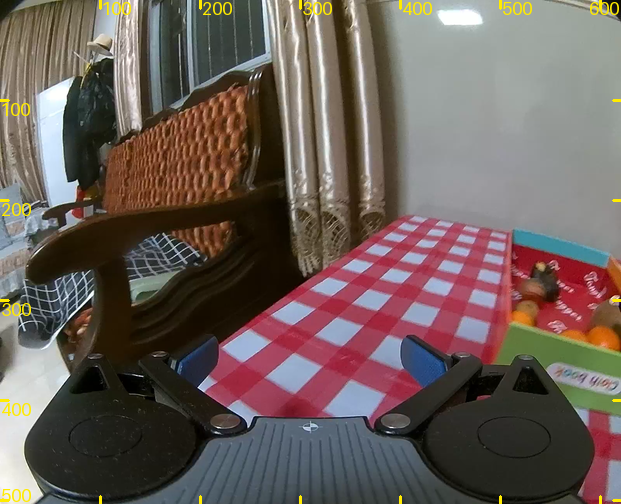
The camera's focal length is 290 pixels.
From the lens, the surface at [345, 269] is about 37 cm away.
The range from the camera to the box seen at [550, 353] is 14 cm.
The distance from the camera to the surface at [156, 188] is 99 cm.
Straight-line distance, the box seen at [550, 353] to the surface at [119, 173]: 183 cm.
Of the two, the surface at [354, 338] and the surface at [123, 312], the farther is the surface at [123, 312].
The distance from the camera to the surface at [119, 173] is 133 cm.
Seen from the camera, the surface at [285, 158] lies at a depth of 63 cm.
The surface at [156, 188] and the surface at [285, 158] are 65 cm apart.
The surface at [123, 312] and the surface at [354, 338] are 43 cm apart.
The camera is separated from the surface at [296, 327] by 27 cm.
